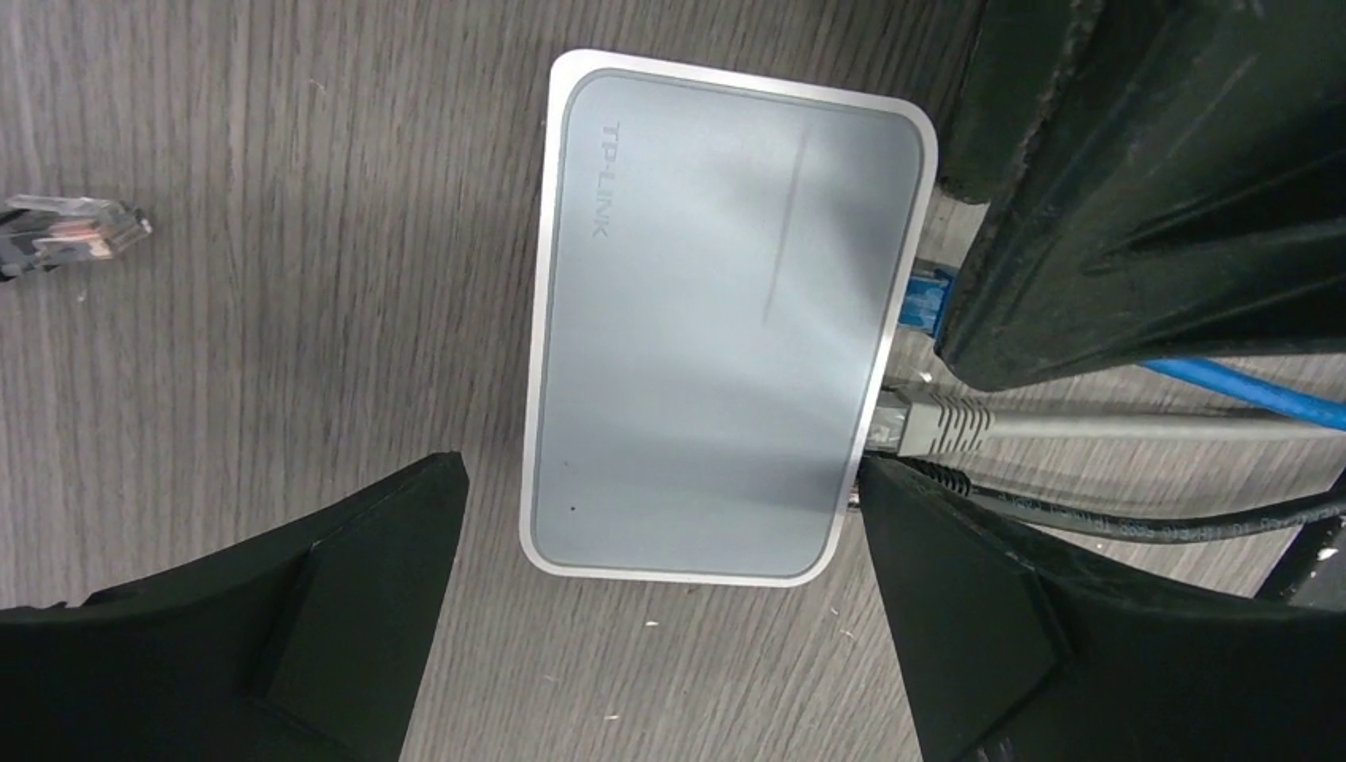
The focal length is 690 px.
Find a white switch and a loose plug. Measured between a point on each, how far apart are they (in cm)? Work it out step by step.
White switch: at (722, 334), depth ≈ 13.0 cm
Loose plug: at (70, 235), depth ≈ 11.6 cm
Offset in the image plane ≈ 11.4 cm
Depth offset = 13.0 − 11.6 = 1.4 cm
Straight-line distance = √(offset in the image plane² + depth offset²) = √(11.4² + 1.4²) = 11.5 cm
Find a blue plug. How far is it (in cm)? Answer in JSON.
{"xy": [924, 302], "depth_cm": 14.0}
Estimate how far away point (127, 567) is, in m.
0.16
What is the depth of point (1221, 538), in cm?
18.5
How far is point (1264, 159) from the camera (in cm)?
7.2
